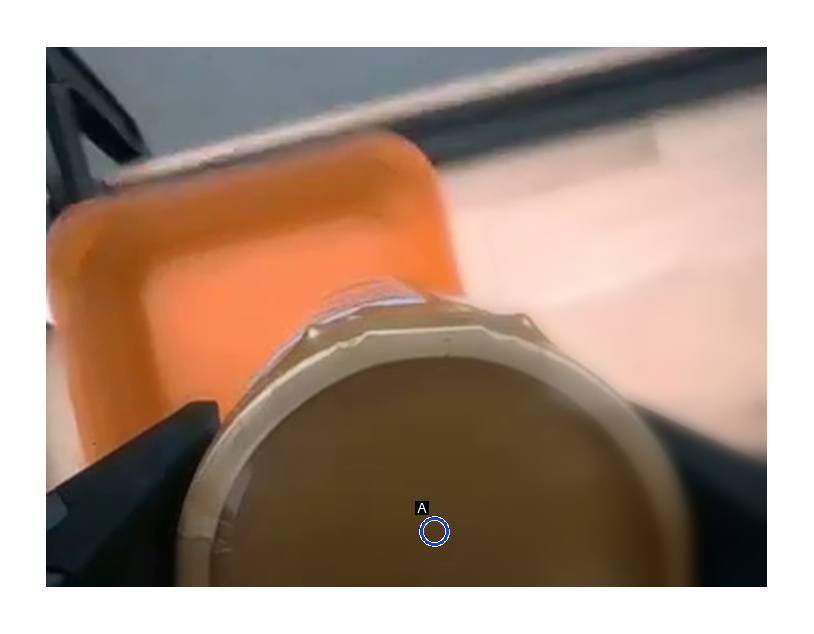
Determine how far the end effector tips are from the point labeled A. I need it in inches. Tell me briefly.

Something like 1.2 in.

